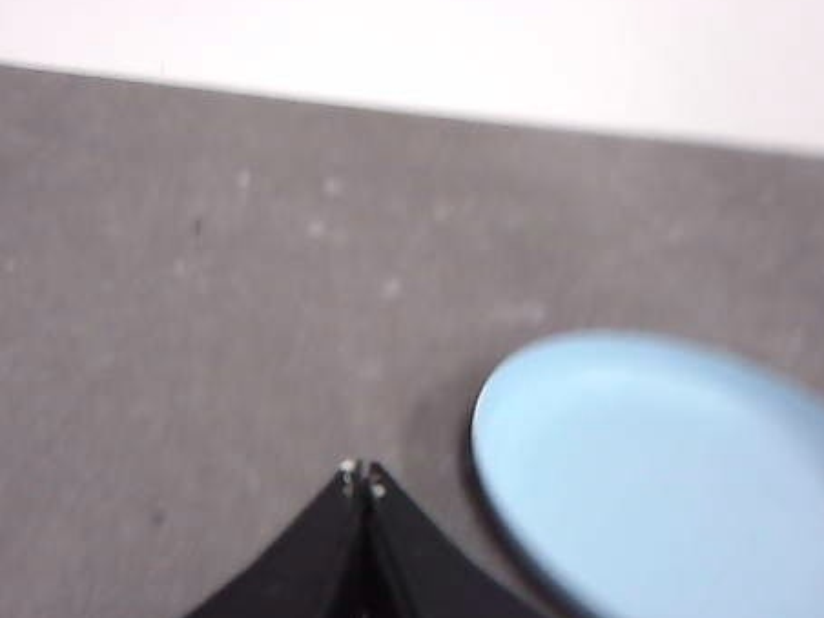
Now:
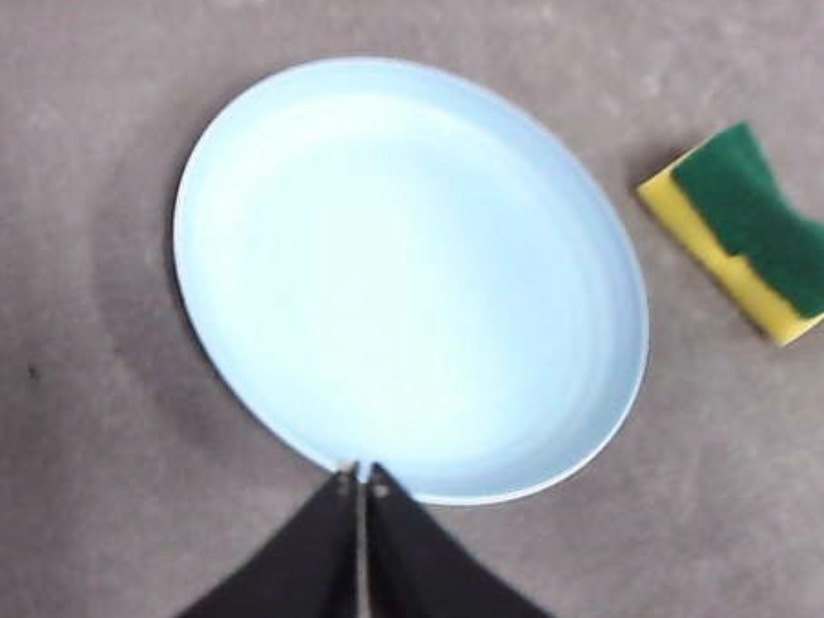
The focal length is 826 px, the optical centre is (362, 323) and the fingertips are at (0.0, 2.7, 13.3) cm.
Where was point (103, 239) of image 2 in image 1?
[410, 453]
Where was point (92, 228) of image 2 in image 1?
[401, 443]
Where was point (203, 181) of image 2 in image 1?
[495, 408]
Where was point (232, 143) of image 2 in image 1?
[518, 387]
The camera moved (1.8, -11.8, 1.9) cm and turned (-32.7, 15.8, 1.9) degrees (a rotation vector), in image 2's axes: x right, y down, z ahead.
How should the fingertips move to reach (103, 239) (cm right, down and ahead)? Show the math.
Same point in image 1: (410, 453)
Lens distortion: small
Corrected for the turn = (410, 453) rotated by (32.7, -15.8, -1.9) degrees = (163, -44)
Shift in y = -44 - 239 = -283 px
Pixels from centre = -44 - 323 = -367 px
Depth = (focal length * move down - pixels from centre * move ahead) / shift = (826 * (-11.8) - (-367) * 1.9) / (-283) = (-9746.8 - (-697.3)) / (-283) = -9049.5 / (-283) = 32.0 cm
Right of the camera = (x - centre x) * depth / focal length = (103 - 362) * 32.0 / 826 = -10.0 cm
Down from the camera = (y - centre y) * depth / focal length = (239 - 323) * 32.0 / 826 = -3.3 cm
Offset = (right, down, depth) - fingertips = (-10.0, -3.3, 32.0) - (0.0, 2.7, 13.3) = (-10.0, -6.0, 18.7) cm
Between the fingers? no
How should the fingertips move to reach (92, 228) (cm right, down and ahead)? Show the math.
Same point in image 1: (401, 443)
Lens distortion: small
Corrected for the turn = (401, 443) rotated by (32.7, -15.8, -1.9) degrees = (152, -56)
Shift in y = -56 - 228 = -284 px
Pixels from centre = -56 - 323 = -379 px
Depth = (focal length * move down - pixels from centre * move ahead) / shift = (826 * (-11.8) - (-379) * 1.9) / (-284) = (-9746.8 - (-720.1)) / (-284) = -9026.7 / (-284) = 31.8 cm
Right of the camera = (x - centre x) * depth / focal length = (92 - 362) * 31.8 / 826 = -10.4 cm
Down from the camera = (y - centre y) * depth / focal length = (228 - 323) * 31.8 / 826 = -3.7 cm
Offset = (right, down, depth) - fingertips = (-10.4, -3.7, 31.8) - (0.0, 2.7, 13.3) = (-10.4, -6.4, 18.5) cm
Between the fingers? no
